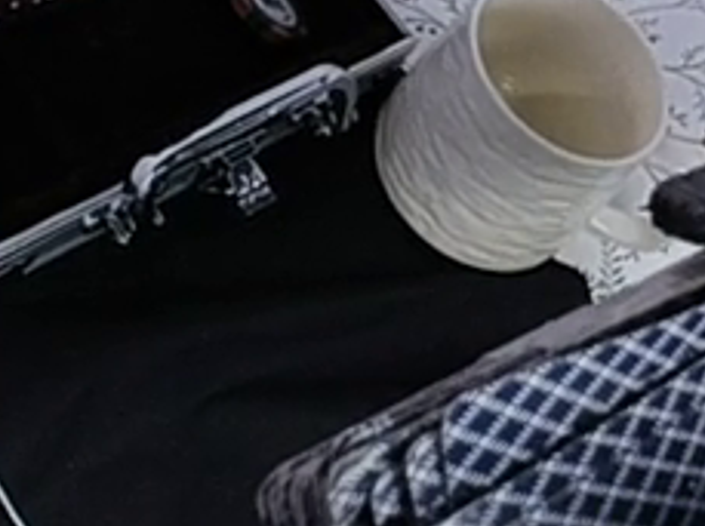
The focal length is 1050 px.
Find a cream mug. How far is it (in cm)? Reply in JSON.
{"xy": [518, 130], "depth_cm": 37.0}
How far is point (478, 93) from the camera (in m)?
0.375
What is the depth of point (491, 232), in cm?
40.9
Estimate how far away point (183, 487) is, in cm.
32.8
